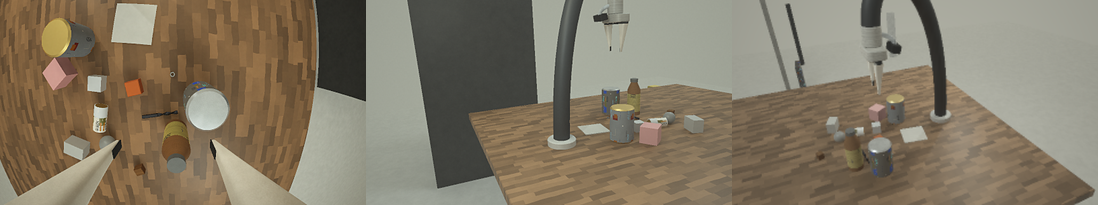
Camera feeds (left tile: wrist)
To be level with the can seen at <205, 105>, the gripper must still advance 15.5 centimetres.
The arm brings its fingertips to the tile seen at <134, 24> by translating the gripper 8.4 centimetres to the left, 15.0 centimetres up and 25.6 centimetres forward.
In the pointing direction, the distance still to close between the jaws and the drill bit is 25.9 centimetres.
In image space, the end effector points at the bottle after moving down.
